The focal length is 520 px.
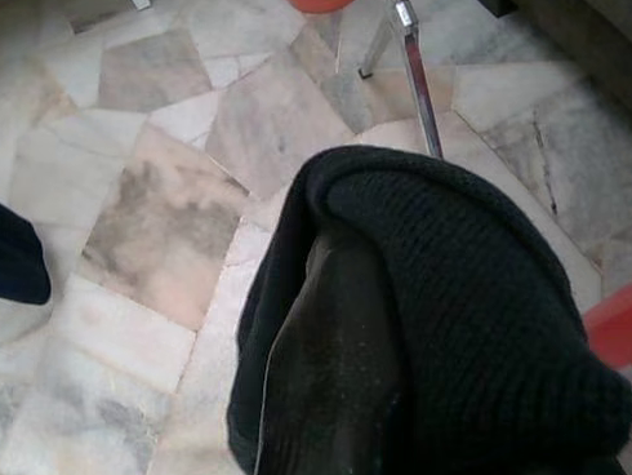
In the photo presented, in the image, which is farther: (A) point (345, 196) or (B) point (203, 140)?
(B) point (203, 140)

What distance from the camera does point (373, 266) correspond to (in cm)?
6.5

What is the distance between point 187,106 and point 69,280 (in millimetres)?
457

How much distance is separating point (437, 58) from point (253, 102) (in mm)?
405

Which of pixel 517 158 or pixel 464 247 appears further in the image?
pixel 517 158

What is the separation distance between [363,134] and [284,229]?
0.984 m

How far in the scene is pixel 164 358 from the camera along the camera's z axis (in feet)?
3.028

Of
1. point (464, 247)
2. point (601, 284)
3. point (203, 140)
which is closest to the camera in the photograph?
point (464, 247)

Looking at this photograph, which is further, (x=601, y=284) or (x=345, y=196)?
(x=601, y=284)

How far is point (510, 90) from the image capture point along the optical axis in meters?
1.035

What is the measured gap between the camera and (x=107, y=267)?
1.025 meters

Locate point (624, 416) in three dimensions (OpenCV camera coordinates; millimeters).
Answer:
(37, 22, 65)

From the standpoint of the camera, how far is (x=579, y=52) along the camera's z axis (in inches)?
36.01

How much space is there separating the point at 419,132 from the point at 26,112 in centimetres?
95.4

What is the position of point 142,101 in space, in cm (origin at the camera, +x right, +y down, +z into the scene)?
(-40.6, -31.9, 121.1)

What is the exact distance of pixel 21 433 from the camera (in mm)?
911

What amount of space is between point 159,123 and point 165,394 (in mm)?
602

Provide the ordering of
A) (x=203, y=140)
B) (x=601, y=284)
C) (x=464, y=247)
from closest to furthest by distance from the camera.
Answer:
(x=464, y=247)
(x=601, y=284)
(x=203, y=140)

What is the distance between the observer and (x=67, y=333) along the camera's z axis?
0.978m

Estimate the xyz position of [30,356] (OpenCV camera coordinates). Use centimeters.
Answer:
(-53.7, 22.4, 97.2)

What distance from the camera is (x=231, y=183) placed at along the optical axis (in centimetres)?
106.0

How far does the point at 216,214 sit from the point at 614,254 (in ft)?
2.327

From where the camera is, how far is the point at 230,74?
3.931ft
